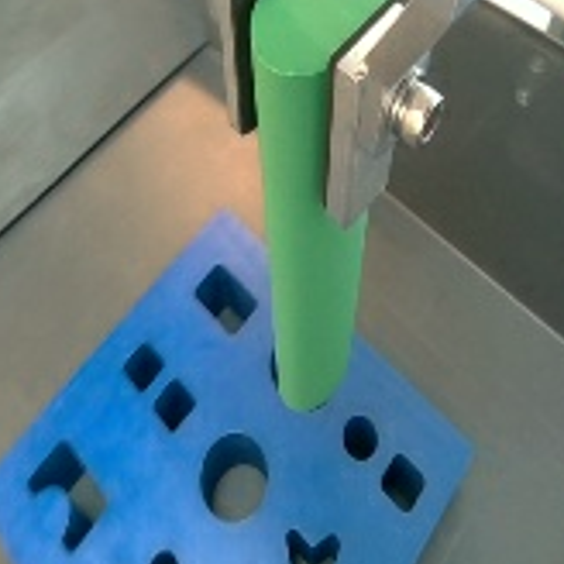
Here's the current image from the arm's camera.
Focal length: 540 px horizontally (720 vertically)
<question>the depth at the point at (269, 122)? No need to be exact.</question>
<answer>~13 cm</answer>
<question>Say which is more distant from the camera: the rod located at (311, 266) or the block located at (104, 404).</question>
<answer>the block</answer>
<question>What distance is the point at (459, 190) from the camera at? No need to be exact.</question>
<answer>~44 cm</answer>
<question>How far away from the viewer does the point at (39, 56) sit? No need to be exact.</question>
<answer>~49 cm</answer>
